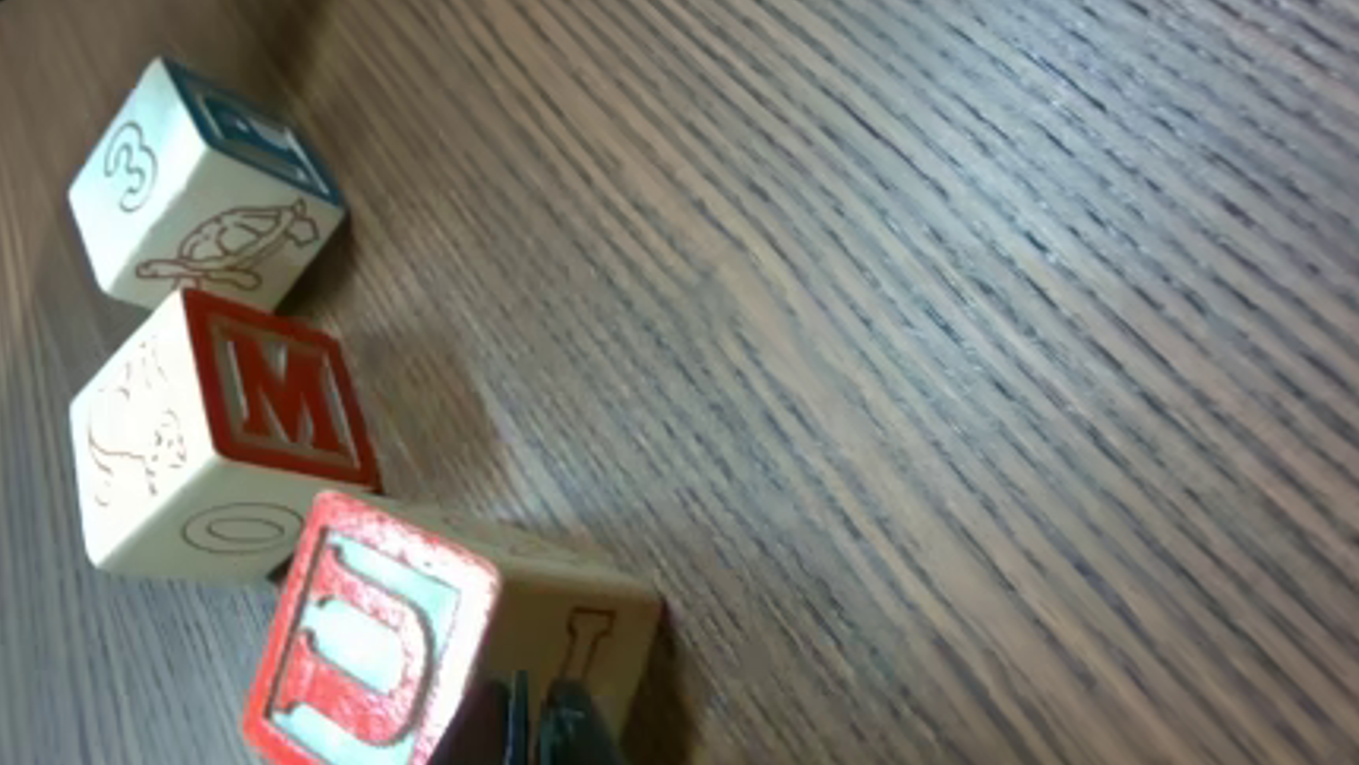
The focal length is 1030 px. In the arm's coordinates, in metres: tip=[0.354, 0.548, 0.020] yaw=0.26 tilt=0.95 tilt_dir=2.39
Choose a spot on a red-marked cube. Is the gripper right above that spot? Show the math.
Red-marked cube: pixel (213, 415)
Spot straight below the gripper: (669, 725)
Error right in the picture: about -0.050 m
Error up in the picture: about 0.037 m
Picture right, in the arm's axes = (cos(yaw), sin(yaw)) = (cos(0.26), sin(0.26)) = (0.966, 0.257)
Picture up, in the arm's axes = (-sin(yaw), cos(yaw)) = (-0.257, 0.966)
Move = error right * picture right + error up * picture up = -0.050 * (0.966, 0.257) + 0.037 * (-0.257, 0.966) = (-0.058, 0.023) m
Goal = tip + move = (0.354, 0.548) + (-0.058, 0.023) = (0.296, 0.571) m
Distance to move = sqrt((-0.058)^2 + 0.023^2) = 0.062 m
Lined up (within 0.02 m)? 0.062 >= 0.02, so no
